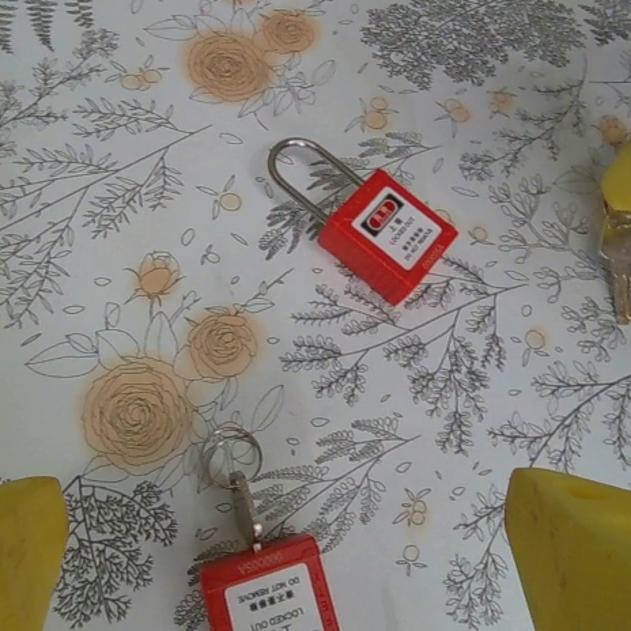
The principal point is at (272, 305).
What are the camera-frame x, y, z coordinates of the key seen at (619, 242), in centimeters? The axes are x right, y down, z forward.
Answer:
17.1, -3.1, 25.9
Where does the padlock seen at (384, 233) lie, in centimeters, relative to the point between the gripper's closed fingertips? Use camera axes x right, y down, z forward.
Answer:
4.4, -6.4, 12.4
